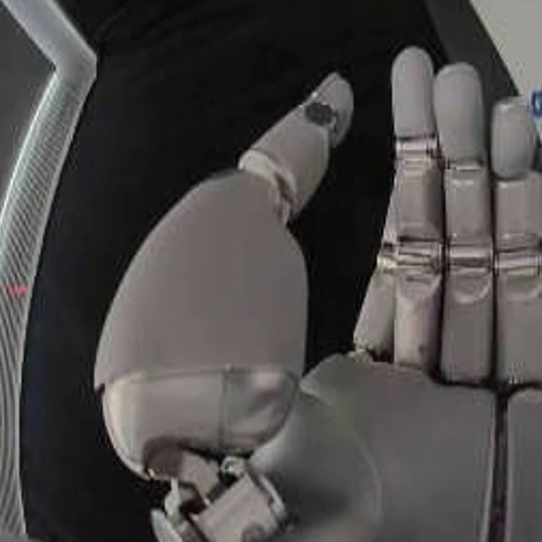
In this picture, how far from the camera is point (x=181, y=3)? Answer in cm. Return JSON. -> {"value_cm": 123.3}
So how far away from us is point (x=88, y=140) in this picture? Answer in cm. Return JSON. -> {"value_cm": 131.5}
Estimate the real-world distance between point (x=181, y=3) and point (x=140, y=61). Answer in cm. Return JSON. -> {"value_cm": 31.7}
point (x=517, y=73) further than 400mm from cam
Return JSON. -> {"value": false}
